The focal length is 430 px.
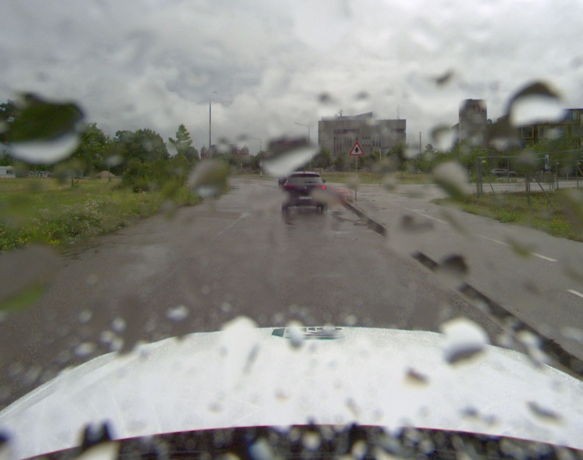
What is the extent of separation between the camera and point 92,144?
28.7m

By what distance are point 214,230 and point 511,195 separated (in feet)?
55.0

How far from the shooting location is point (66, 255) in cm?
1072

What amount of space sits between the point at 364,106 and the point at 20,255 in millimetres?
16174

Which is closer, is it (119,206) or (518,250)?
(518,250)

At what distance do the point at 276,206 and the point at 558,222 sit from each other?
8.86 m

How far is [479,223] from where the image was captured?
11.5 meters

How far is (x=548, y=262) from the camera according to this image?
260 inches

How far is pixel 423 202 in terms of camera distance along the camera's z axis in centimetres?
1850

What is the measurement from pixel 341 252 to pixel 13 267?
5.75 meters

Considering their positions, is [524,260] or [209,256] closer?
[524,260]

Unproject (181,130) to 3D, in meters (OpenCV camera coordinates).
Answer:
(-9.44, -8.48, 36.19)

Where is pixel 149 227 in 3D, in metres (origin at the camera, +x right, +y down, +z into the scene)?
(-4.20, -0.13, 13.02)

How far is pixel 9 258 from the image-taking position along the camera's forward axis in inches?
320

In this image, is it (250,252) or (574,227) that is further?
(574,227)

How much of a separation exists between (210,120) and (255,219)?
23.3 metres

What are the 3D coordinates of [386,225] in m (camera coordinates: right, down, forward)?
(2.44, -0.15, 11.12)

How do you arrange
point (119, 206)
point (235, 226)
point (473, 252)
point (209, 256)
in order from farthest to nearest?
point (119, 206), point (235, 226), point (209, 256), point (473, 252)

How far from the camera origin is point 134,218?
1451cm

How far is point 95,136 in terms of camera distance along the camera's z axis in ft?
96.4

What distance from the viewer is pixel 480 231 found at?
33.0 ft

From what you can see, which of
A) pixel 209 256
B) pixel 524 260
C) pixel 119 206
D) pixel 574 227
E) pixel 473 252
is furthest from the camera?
pixel 119 206

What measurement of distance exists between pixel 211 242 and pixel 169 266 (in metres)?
2.16
